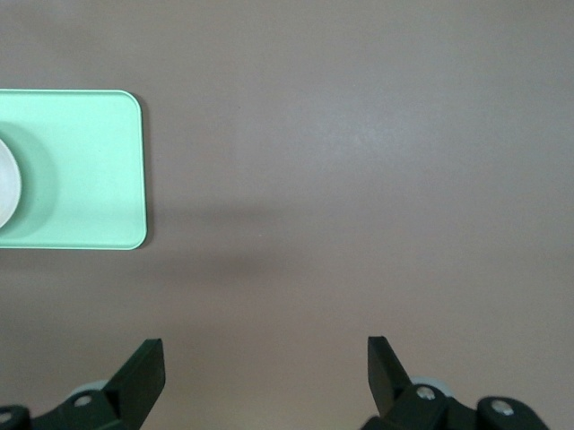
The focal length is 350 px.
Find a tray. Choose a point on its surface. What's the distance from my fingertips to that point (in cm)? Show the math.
Where the fingertips would meet: pixel (266, 342), depth ≈ 16.4 cm
Tray: pixel (74, 142), depth ≈ 57.8 cm
Ahead = object depth - fingertip depth = 57.8 - 16.4 = 41.4 cm
Right of the fingertips ≈ -34.9 cm
Down from the fingertips ≈ -18.3 cm
Total distance = √(ahead² + right² + down²) = √(41.4² + (-34.9)² + (-18.3)²) = 57.2 cm
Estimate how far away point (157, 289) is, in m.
0.616
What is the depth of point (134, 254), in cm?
60.8
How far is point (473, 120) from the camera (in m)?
0.562
